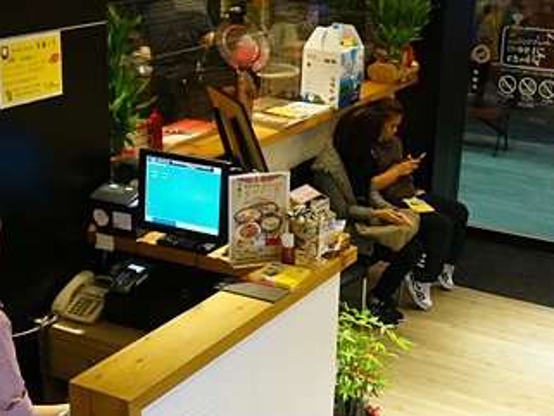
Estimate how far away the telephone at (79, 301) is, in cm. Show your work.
Edges: (88, 271), (72, 323)
Actual span across the line of sight: about 18.5 cm
Apparent span = sqrt((88 - 72)^2 + (323 - 271)^2) = 54 px
Focal length: about 1010 px
Distance from the camera = focal length * actual span / apparent span = 1010 * 18.5 / 54 = 346.0 cm
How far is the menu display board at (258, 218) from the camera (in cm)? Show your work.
Edges: (258, 172), (258, 263)
Actual span across the line of sight: about 29.6 cm
Apparent span = 263 - 172 = 91 px
Distance from the camera = focal length * actual span / apparent span = 1010 * 29.6 / 91 = 328.5 cm
